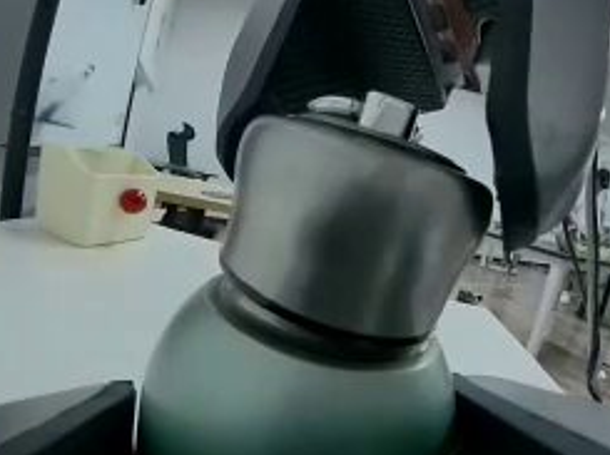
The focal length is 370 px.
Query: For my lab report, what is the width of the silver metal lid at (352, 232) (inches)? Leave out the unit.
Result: 2.0
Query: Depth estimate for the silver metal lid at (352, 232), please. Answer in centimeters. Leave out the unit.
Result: 6.9
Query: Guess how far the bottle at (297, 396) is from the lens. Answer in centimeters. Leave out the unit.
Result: 6.9
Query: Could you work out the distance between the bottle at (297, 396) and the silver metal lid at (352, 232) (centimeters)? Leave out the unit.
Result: 3.5
